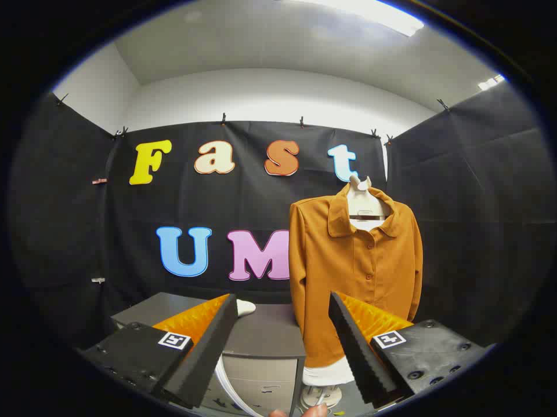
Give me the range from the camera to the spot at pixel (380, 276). Depth: 0.440 m.
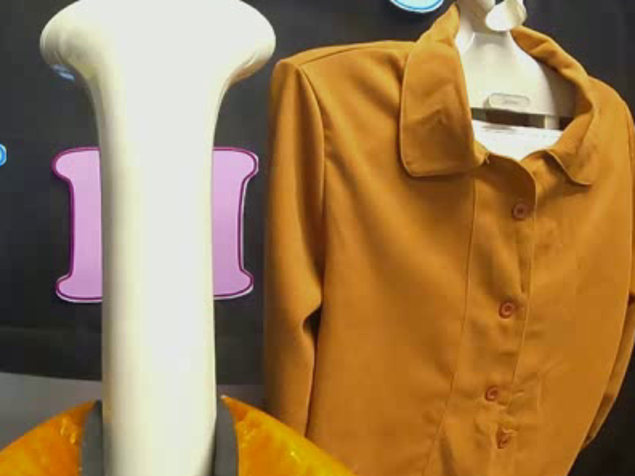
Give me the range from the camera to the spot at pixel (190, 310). Depth: 0.126 m.
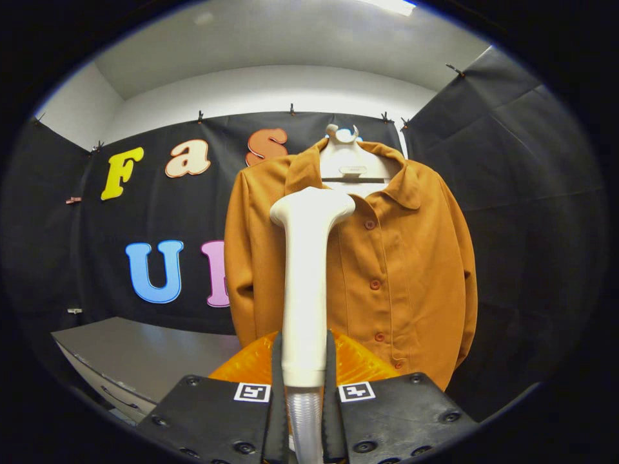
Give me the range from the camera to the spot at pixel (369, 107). Depth: 1.080 m.
